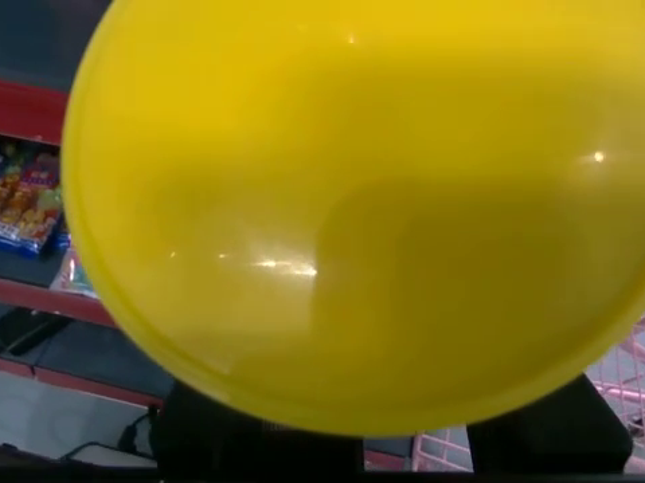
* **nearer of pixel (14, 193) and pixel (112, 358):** pixel (14, 193)
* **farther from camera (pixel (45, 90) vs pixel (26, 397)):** pixel (26, 397)
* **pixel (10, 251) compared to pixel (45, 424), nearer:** pixel (10, 251)
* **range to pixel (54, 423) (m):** 1.054
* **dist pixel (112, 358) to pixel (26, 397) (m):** 0.235
